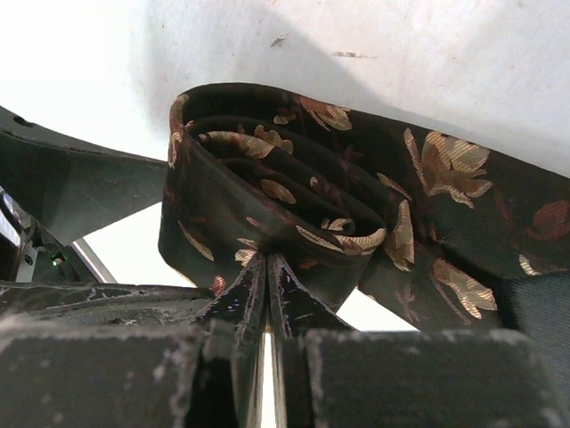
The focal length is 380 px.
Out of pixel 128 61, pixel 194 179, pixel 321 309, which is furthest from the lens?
pixel 128 61

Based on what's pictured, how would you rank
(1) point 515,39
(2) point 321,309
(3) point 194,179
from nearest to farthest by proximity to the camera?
1. (2) point 321,309
2. (1) point 515,39
3. (3) point 194,179

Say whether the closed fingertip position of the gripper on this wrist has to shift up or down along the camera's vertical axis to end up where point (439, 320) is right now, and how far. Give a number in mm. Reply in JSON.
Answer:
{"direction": "down", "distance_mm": 21}

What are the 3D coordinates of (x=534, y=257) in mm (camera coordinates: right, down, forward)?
(74, 13, 117)

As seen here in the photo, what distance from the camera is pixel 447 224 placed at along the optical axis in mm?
133

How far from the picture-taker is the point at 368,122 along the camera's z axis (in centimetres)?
13.8

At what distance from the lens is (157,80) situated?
20.6 centimetres

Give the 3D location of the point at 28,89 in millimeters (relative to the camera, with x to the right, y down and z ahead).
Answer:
(-209, -101, 301)

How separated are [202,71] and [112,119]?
9.3 cm

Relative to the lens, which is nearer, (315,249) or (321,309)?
(321,309)

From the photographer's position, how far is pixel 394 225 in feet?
0.458

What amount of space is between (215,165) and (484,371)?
112mm

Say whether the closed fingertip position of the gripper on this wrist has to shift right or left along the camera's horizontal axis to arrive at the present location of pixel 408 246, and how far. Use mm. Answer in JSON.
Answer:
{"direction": "right", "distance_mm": 52}

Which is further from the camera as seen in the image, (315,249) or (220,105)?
(220,105)

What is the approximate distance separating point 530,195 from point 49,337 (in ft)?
0.410

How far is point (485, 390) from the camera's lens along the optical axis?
3.2cm

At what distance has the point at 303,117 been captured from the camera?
0.503 ft

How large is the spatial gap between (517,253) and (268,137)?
0.098 meters

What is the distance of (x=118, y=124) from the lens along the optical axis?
0.242m

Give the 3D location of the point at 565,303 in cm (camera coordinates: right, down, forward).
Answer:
(8.4, 2.7, 11.7)

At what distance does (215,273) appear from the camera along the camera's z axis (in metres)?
0.157

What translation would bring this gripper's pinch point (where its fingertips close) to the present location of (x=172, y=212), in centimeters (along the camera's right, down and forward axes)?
(-3.8, -1.9, 0.4)

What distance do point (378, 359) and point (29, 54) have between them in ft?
1.142

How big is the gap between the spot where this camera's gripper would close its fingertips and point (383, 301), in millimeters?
54

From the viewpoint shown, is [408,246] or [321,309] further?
[408,246]

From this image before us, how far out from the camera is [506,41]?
113mm

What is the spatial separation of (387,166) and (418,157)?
1.2 centimetres
